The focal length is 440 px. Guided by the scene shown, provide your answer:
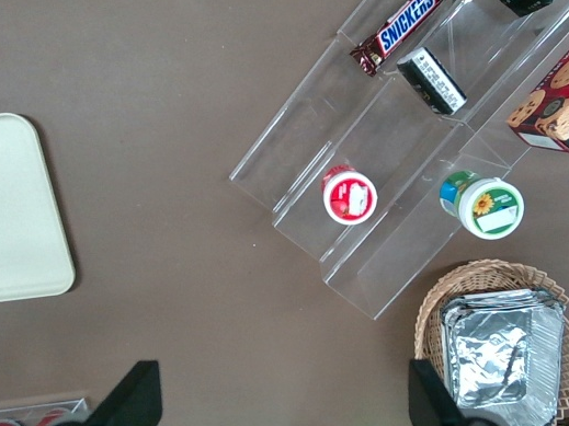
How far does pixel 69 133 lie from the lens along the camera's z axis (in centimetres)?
58.6

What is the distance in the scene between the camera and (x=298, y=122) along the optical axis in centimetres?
57.2

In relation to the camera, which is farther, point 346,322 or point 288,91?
point 346,322

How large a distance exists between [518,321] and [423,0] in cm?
43.0

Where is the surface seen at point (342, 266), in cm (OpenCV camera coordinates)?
(8.2, 7.6, 60.9)

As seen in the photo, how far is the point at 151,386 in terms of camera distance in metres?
0.134

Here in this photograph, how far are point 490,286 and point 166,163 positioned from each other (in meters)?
0.483

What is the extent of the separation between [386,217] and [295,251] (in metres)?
0.137

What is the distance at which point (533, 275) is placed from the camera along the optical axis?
0.578 meters

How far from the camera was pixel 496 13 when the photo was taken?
52.8 cm

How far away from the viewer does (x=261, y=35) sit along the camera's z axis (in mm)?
551

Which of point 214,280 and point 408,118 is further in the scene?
point 214,280

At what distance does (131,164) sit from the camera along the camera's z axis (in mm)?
596

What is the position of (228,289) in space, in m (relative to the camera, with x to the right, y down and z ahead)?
(-0.080, 0.111, 0.636)

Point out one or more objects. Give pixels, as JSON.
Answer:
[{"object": "cream tray", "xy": [1, 218]}]

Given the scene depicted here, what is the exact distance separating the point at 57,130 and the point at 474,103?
1.737 feet

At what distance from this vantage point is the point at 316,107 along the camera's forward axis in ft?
1.864

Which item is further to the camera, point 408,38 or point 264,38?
point 264,38
